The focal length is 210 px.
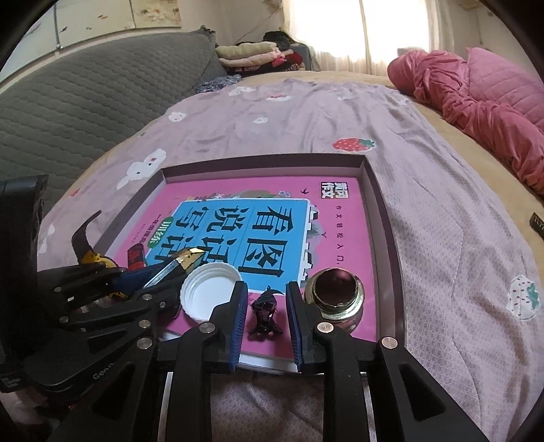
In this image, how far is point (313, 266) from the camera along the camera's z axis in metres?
0.165

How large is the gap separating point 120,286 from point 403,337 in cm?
19.7

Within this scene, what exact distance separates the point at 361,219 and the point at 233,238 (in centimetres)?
12.6

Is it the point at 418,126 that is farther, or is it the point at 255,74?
the point at 255,74

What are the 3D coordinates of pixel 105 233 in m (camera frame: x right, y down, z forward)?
(-0.205, 0.000, 0.206)

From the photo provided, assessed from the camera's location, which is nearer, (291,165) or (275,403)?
(275,403)

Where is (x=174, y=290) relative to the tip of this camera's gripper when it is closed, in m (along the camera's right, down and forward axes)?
(-0.074, 0.008, 0.018)

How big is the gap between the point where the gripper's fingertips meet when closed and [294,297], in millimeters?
29

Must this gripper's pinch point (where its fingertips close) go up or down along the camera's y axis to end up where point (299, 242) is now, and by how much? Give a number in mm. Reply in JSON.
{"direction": "up", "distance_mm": 28}

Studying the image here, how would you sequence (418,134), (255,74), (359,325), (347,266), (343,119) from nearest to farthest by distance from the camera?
(359,325)
(347,266)
(418,134)
(343,119)
(255,74)

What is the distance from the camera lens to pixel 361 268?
0.154 m

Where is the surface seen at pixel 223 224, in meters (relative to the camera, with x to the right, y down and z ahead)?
(-0.047, -0.009, 0.218)

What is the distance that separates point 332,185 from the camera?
234 millimetres

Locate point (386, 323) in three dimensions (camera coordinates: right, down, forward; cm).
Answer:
(7.6, 5.8, 11.1)

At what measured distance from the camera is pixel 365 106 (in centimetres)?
43.4

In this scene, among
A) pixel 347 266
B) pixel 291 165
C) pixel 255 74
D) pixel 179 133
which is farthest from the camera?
pixel 255 74

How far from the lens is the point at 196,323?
0.473 ft

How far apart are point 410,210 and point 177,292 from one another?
242 mm

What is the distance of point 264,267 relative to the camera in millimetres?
173

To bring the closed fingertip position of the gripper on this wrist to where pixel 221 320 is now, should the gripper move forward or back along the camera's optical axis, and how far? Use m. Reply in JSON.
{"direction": "back", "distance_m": 0.045}

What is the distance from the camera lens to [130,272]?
0.461 ft

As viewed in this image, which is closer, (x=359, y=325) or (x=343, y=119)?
(x=359, y=325)

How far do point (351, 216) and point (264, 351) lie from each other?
14.5 cm

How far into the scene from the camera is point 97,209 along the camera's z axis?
1.009 ft

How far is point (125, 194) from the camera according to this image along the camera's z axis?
31.9 centimetres

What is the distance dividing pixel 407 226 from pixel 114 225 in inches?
13.30
